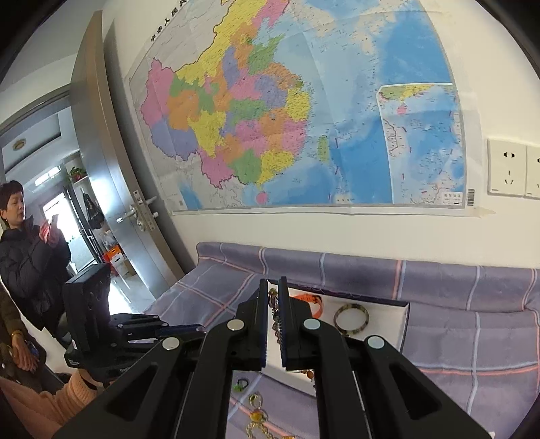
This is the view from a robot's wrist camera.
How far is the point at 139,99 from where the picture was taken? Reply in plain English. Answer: Relative to the camera, the point at 139,99 sits at a depth of 0.523 metres.
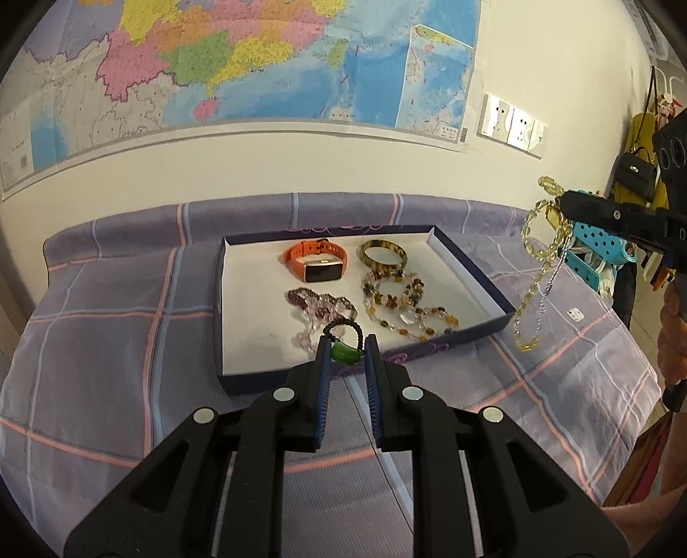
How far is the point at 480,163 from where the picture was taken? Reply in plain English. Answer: Relative to the camera, the point at 480,163 sits at a depth of 0.443 metres.
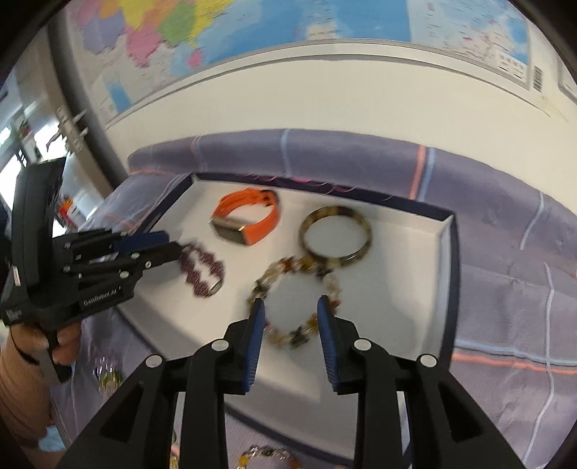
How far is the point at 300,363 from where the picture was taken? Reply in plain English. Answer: Relative to the camera, the point at 300,363 sits at a depth of 0.130 metres.
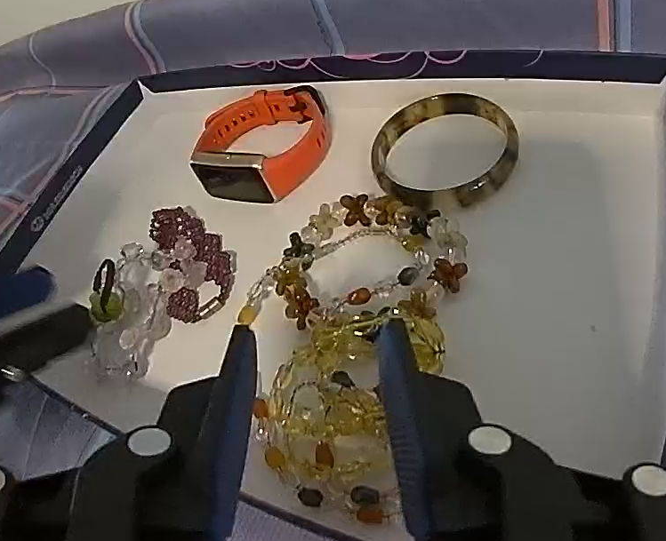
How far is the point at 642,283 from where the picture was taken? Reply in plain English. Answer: Relative to the camera, the point at 642,283 sits at a depth of 0.160 metres.
